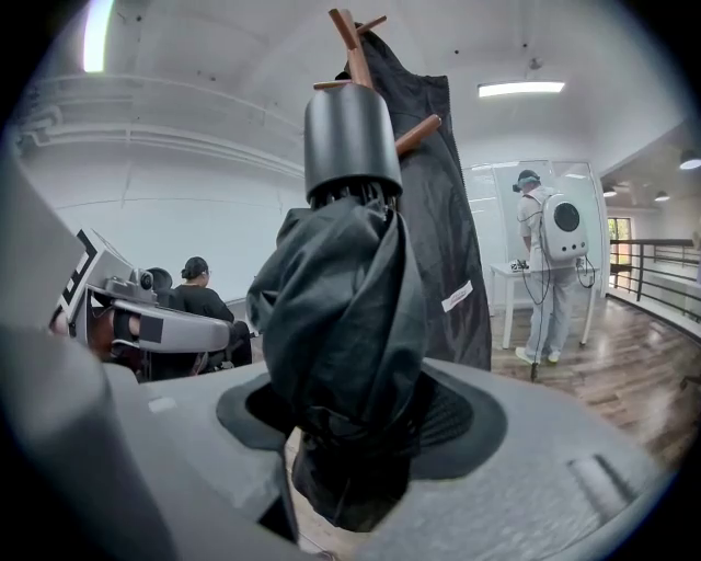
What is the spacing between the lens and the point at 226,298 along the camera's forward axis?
6.890 ft

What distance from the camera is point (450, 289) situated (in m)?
0.19

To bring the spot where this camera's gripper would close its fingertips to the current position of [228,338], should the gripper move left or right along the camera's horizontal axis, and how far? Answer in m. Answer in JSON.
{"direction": "left", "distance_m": 0.104}

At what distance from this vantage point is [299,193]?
10.780ft

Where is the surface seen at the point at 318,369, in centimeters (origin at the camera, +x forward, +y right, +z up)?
(6.8, -1.6, -4.2)

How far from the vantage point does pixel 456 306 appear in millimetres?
189

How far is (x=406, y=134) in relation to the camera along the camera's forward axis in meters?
0.18

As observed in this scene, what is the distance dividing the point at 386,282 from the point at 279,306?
4.6cm

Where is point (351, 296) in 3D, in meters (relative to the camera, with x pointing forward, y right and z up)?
(0.067, -0.001, -0.008)

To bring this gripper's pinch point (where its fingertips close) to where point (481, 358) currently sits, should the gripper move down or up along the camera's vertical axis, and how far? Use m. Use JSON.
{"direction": "down", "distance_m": 0.071}

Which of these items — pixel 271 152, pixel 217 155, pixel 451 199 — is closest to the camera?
pixel 451 199

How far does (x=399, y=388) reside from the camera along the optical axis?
0.07 meters

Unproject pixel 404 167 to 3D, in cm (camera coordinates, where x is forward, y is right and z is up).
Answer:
(19.7, 7.1, 15.1)

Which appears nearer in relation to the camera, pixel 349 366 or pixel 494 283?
pixel 349 366

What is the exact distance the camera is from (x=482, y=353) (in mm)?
200

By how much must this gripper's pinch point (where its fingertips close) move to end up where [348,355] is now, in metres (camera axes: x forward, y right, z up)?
(-0.039, 0.005, 0.019)

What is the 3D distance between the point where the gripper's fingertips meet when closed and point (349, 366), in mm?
42

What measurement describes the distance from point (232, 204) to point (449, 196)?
3.12 m

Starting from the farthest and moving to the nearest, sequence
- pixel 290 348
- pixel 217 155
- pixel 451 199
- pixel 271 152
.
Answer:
pixel 271 152 > pixel 217 155 > pixel 451 199 > pixel 290 348

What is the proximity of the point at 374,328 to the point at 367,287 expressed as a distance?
18 millimetres

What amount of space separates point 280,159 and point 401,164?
132.50 inches

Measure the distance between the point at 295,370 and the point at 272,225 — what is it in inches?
128.27

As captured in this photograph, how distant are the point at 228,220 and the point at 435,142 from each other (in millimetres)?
2976

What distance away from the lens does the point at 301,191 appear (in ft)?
10.91

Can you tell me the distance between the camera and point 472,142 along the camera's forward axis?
212.1cm

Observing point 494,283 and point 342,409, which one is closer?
point 342,409

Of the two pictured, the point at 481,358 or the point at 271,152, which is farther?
the point at 271,152
